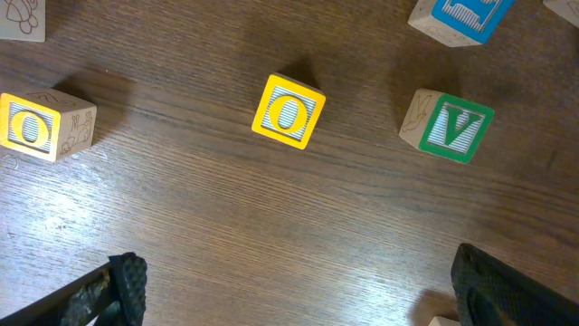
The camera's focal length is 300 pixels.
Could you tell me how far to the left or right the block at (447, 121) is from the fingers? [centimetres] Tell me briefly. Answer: 8.0 cm right, more or less.
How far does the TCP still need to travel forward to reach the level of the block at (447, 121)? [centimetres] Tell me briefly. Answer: The block at (447, 121): 7.1 cm.
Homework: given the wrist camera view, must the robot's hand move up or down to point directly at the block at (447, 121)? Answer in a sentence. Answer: The gripper should go up.
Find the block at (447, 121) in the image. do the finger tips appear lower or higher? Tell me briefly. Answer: The finger tips are lower in the image.
